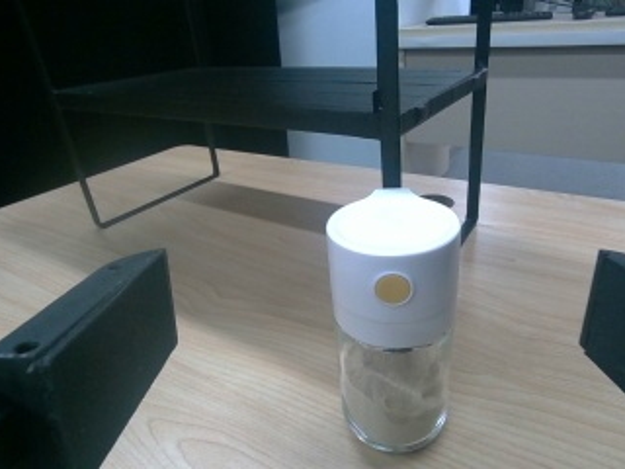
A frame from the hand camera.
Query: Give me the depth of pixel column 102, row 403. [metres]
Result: ~0.068 metres
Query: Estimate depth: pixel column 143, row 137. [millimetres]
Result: ~1205 millimetres
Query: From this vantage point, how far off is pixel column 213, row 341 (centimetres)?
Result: ~36.7 centimetres
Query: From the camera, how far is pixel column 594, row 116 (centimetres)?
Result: ~140.2 centimetres
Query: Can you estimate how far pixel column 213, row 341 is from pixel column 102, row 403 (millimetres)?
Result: ~310 millimetres
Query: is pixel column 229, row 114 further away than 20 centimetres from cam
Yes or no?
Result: yes
